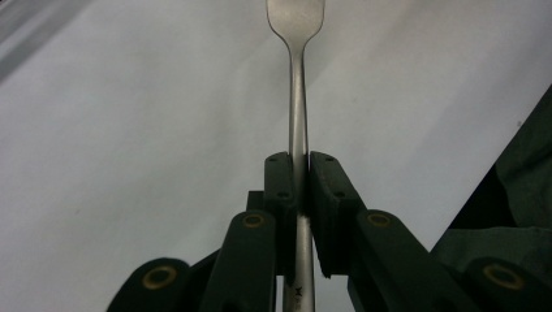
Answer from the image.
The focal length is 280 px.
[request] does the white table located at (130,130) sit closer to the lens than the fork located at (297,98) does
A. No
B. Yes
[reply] A. No
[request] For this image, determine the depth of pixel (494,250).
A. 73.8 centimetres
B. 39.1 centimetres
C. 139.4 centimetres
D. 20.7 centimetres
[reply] D. 20.7 centimetres
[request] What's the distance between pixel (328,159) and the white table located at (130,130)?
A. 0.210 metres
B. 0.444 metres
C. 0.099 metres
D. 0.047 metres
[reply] C. 0.099 metres
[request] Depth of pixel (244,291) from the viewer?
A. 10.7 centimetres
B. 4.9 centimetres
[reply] B. 4.9 centimetres
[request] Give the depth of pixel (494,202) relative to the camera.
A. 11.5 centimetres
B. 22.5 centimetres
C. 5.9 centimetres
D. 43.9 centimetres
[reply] B. 22.5 centimetres
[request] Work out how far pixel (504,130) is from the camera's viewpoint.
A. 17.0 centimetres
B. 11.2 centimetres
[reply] A. 17.0 centimetres
